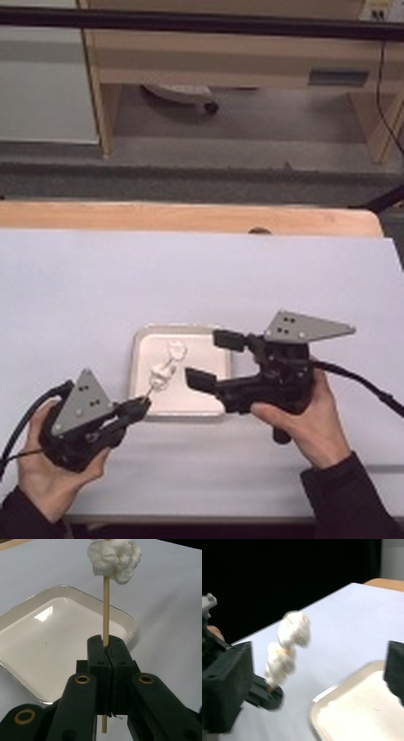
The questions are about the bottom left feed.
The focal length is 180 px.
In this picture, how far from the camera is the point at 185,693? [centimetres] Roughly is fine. about 19 centimetres
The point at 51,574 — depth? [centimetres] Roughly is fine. about 34 centimetres
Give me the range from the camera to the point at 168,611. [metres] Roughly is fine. about 0.28 metres
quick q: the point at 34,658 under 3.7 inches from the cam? no
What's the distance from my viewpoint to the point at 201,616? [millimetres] about 272 millimetres
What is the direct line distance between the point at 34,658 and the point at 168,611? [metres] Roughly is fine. about 0.20 metres
